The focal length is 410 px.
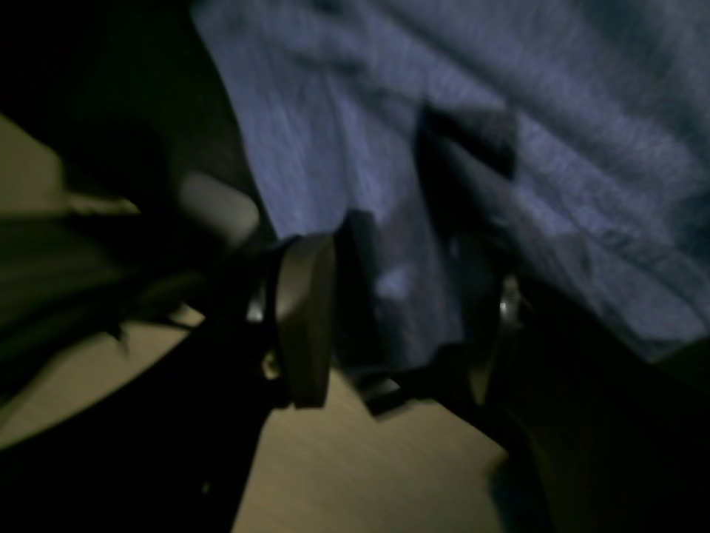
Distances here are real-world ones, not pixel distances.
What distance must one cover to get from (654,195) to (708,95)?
0.142 ft

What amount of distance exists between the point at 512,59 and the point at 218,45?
118mm

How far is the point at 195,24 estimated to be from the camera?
0.558 ft

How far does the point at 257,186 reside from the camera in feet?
0.592

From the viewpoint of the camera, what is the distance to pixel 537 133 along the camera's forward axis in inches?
6.02

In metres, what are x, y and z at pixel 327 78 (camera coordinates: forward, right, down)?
(0.165, -0.011, -0.076)

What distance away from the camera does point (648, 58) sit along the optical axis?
0.489 feet

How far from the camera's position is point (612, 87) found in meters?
0.154

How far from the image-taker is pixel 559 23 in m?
0.151

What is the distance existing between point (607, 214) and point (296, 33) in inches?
5.63

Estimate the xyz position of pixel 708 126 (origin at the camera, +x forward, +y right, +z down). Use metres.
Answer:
(0.152, 0.144, -0.057)

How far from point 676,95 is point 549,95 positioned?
0.169 feet

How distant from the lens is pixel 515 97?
156mm

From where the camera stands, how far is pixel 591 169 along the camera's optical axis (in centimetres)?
15.7

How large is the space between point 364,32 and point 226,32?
56 mm

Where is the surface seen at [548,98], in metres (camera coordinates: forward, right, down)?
(0.155, 0.077, -0.067)

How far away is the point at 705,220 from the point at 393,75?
0.466 ft

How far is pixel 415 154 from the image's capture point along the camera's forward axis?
0.152 m
